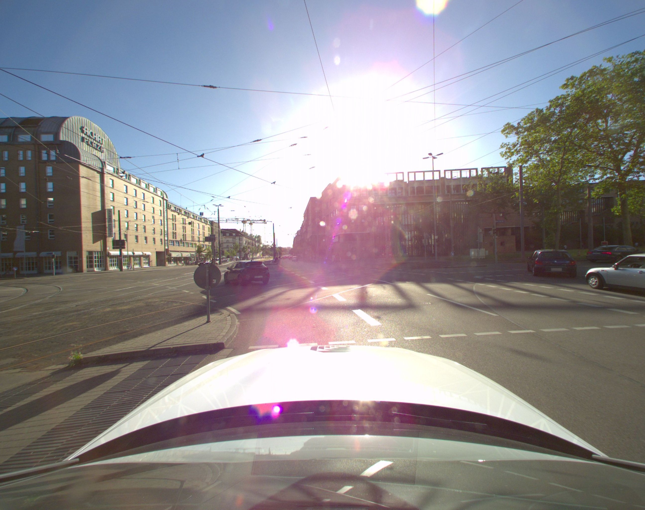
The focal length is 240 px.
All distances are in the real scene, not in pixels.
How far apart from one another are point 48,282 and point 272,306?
29016 millimetres

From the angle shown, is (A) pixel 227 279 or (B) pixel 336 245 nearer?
(A) pixel 227 279

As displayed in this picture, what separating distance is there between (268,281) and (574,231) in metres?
87.2

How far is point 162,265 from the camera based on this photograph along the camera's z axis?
233 feet

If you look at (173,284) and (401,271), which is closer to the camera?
(173,284)

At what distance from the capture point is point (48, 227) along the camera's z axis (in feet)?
139

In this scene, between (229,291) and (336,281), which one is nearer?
(229,291)

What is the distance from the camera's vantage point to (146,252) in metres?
61.9

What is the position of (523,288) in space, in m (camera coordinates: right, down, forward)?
(7.82, 1.36, 9.62)

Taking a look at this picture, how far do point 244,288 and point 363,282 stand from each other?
20.5 feet

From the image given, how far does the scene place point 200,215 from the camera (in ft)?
71.8

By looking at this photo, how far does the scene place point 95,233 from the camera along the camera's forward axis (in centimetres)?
4578

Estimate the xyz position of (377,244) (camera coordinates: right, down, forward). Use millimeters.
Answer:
(12258, -2248, 58155)

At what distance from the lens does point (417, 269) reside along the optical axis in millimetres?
20098

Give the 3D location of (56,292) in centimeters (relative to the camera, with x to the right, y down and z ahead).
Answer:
(-1617, 229, 1443)

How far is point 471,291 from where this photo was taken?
9.03m

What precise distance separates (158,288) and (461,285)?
16334 millimetres

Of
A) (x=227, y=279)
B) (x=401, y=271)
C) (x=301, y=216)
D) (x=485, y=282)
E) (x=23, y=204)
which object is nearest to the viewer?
(x=485, y=282)

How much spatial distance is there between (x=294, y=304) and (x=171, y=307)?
452 cm

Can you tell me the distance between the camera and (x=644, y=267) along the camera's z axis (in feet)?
25.9

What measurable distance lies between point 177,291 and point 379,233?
49.1m

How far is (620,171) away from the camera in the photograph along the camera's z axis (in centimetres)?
2388

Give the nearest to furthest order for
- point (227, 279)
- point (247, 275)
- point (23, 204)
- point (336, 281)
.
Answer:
point (247, 275) → point (336, 281) → point (227, 279) → point (23, 204)
